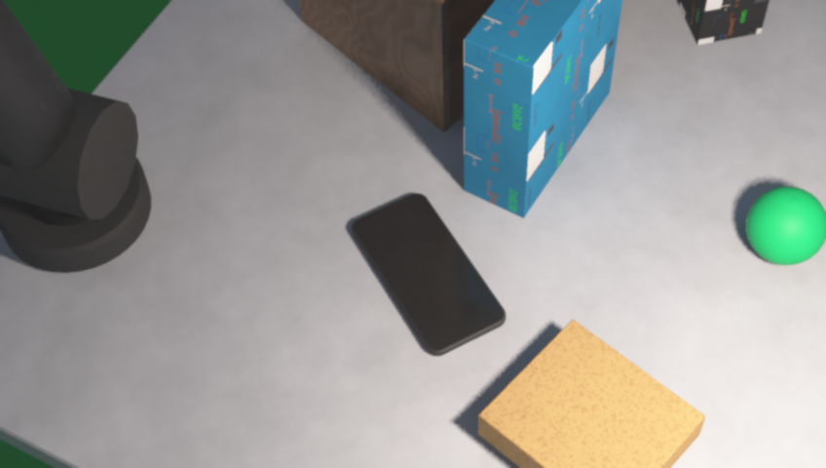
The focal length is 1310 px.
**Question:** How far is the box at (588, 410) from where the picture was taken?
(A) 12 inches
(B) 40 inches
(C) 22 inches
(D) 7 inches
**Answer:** (B) 40 inches

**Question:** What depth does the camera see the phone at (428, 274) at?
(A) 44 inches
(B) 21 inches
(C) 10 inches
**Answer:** (A) 44 inches

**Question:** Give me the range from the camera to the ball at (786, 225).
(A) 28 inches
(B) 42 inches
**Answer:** (B) 42 inches

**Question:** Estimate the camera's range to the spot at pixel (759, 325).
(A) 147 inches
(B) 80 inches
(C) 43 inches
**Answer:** (C) 43 inches

